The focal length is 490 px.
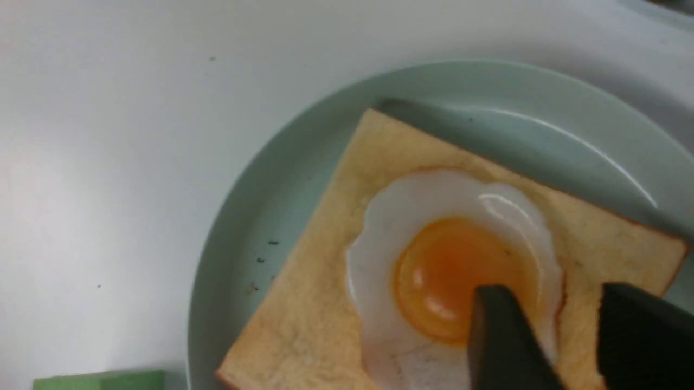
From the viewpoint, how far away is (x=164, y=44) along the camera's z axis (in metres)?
0.254

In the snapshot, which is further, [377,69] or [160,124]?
[160,124]

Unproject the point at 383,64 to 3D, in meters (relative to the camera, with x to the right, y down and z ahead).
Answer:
(0.011, -0.060, 0.210)

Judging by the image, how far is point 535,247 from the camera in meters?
0.150

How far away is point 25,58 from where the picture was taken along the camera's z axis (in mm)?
288

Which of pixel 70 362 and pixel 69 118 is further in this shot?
pixel 69 118

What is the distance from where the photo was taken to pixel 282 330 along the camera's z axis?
0.170 m

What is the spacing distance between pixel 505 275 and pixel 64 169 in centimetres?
23.0

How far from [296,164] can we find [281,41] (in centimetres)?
6.5

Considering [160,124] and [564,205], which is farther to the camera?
[160,124]

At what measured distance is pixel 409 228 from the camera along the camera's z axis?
0.161 metres

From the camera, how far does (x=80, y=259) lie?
0.244 meters

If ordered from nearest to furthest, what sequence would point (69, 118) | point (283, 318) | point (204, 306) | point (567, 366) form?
point (567, 366), point (283, 318), point (204, 306), point (69, 118)

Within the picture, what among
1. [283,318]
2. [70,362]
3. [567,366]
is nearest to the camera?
[567,366]

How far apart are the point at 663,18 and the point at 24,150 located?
311 millimetres

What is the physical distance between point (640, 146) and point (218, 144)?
0.562 ft

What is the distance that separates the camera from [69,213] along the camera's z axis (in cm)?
25.2

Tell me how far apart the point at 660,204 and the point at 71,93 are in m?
0.282

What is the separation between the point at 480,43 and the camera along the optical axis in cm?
19.8

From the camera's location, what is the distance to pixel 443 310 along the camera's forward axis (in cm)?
15.1

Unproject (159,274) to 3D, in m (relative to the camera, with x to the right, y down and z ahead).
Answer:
(-0.091, 0.032, 0.226)

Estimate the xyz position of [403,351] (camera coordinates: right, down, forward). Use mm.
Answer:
(15, 47, 155)

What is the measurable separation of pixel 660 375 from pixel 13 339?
280 millimetres
